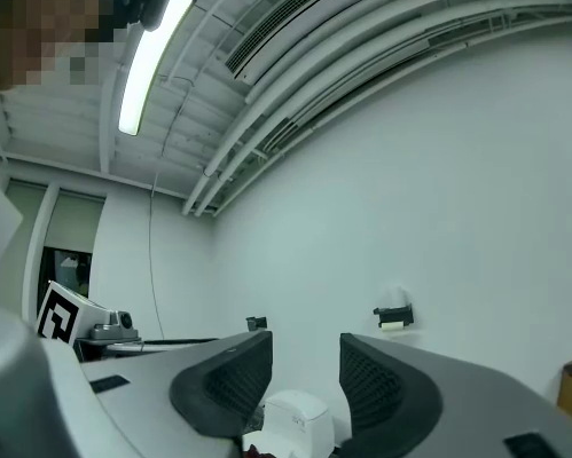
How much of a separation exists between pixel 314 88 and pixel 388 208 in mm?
1048

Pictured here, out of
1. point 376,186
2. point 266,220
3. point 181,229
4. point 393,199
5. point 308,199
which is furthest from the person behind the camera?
point 181,229

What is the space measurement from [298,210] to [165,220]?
7.131ft

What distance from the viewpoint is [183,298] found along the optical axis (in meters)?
2.116

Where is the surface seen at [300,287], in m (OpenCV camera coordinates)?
(0.106, 0.441, 1.237)

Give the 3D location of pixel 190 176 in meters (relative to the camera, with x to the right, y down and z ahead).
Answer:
(-1.456, -0.807, 2.505)

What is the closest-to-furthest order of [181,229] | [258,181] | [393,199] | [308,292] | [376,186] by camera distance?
[393,199], [376,186], [308,292], [258,181], [181,229]

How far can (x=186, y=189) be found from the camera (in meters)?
2.657

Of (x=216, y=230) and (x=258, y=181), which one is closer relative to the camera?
(x=258, y=181)

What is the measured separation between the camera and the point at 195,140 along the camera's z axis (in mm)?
1955

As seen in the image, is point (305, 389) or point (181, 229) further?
point (181, 229)

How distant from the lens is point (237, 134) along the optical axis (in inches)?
58.26

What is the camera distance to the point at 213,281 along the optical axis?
2.497 meters

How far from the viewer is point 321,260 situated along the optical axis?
115.7cm

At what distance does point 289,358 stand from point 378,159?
1.610 meters

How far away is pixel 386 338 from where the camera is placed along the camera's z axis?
2.332 feet

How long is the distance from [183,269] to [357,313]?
235.7cm

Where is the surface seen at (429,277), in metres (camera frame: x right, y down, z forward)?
(0.694, 0.227, 0.651)

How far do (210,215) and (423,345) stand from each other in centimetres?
318.8

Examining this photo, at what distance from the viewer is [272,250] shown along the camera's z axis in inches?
62.44

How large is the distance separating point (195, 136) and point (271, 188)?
45.94 inches

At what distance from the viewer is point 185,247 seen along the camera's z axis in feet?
8.036

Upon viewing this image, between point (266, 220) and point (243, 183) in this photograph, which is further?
point (243, 183)
